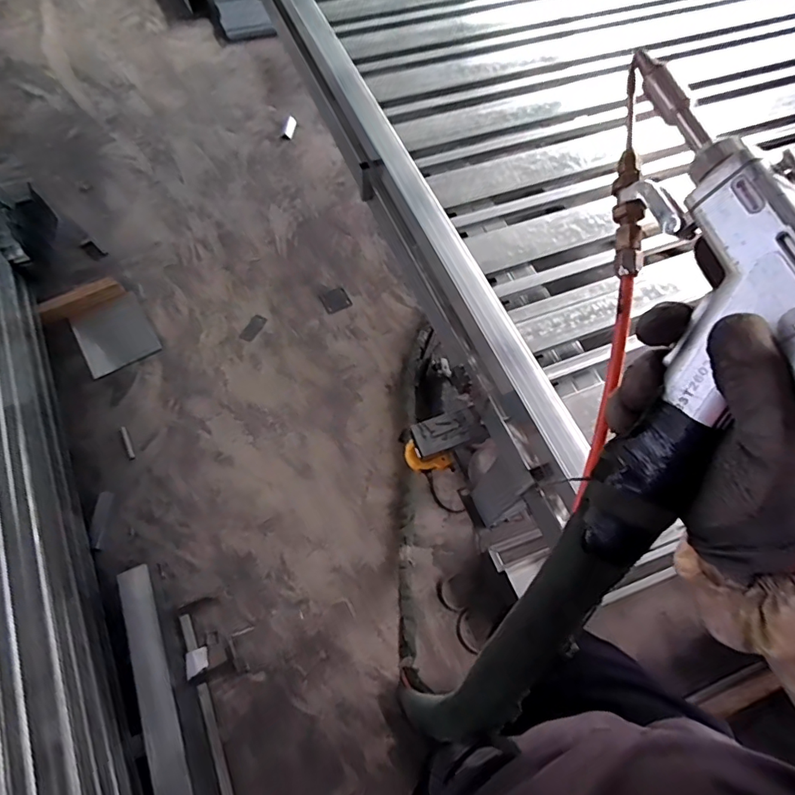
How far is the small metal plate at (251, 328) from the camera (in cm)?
170.5
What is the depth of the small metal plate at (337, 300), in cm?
177.0
